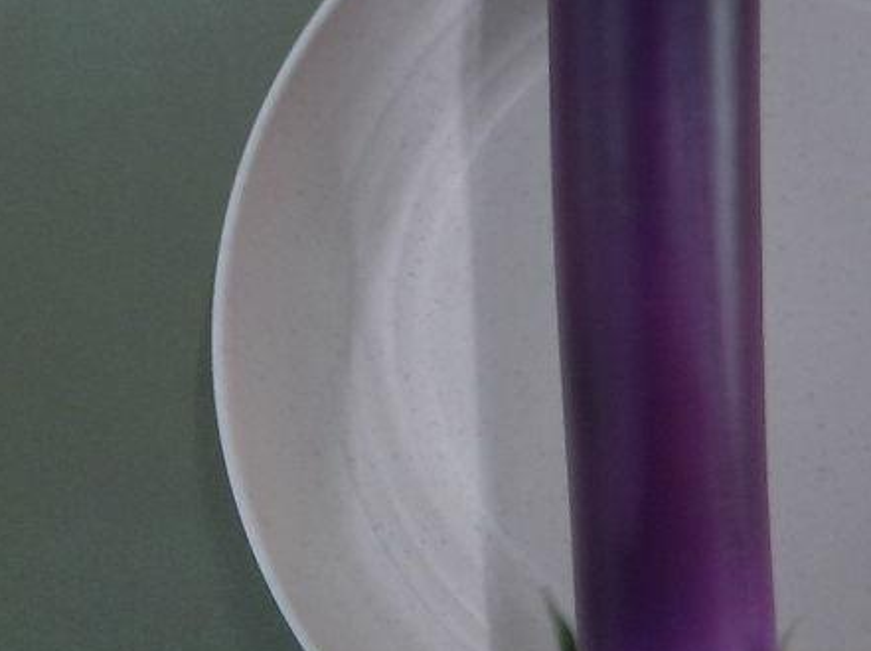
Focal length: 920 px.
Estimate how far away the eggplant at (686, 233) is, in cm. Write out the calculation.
Physical span ≈ 4.0 cm
Edges: (555, 237), (758, 232)
Apparent span = √((758 - 555)² + (237 - 232)²) = 203 px
Depth = focal length × physical span / apparent span = 920 × 4.0 / 203 = 18.1 cm
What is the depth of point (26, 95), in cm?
24.9
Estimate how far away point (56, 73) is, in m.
0.248
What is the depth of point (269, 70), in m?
0.237
